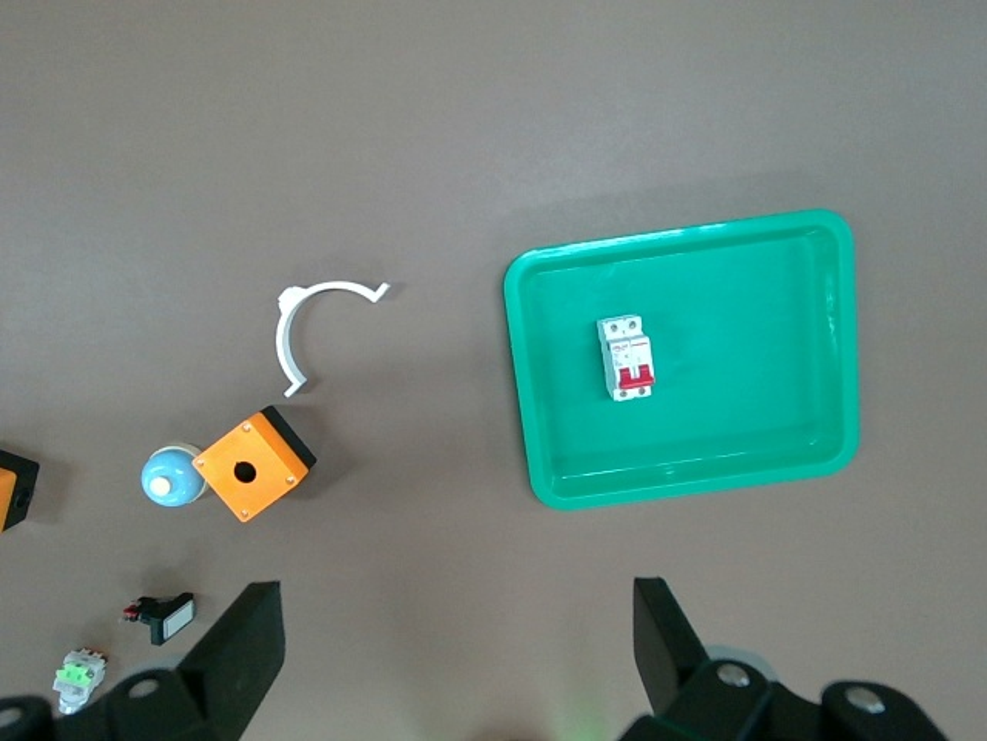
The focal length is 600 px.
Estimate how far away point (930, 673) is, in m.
0.672
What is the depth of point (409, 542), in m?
0.647
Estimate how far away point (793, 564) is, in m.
0.647
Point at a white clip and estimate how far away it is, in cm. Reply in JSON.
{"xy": [293, 297], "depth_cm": 58.3}
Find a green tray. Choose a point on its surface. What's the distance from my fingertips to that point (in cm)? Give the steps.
Where the fingertips would meet: at (457, 590), depth ≈ 16.4 cm
Green tray: at (745, 307), depth ≈ 59.1 cm
Forward = object depth - fingertip depth = 59.1 - 16.4 = 42.7 cm
Right of the fingertips ≈ 25.8 cm
Down from the fingertips ≈ -12.4 cm
Total distance = sqrt(forward^2 + right^2 + down^2) = sqrt(42.7^2 + 25.8^2 + (-12.4)^2) = 51.4 cm
